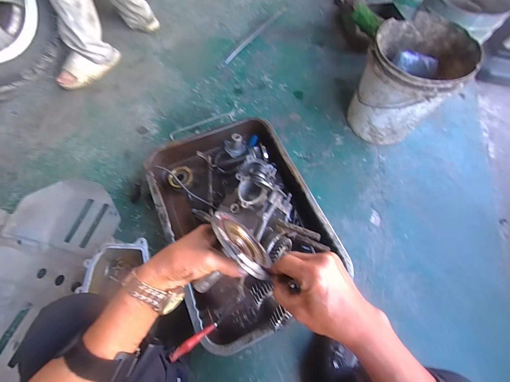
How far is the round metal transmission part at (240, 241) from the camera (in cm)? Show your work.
Endpoints: (210, 221), (270, 272)
Actual size: about 10.9 cm
Size in the image = sqrt((270 - 210)^2 + (272 - 221)^2) = 79 px
Focal length: about 240 px
Distance from the camera = focal length * actual size / size in the image = 240 * 10.9 / 79 = 33.1 cm
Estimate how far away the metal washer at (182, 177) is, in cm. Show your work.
Endpoints: (166, 177), (193, 177)
Actual size: about 8.9 cm
Size in the image = 193 - 166 = 27 px
Distance from the camera = focal length * actual size / size in the image = 240 * 8.9 / 27 = 79.1 cm
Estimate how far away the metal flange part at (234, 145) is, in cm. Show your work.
Endpoints: (231, 135), (246, 151)
Actual size: about 7.9 cm
Size in the image = sqrt((246 - 231)^2 + (151 - 135)^2) = 22 px
Distance from the camera = focal length * actual size / size in the image = 240 * 7.9 / 22 = 86.2 cm
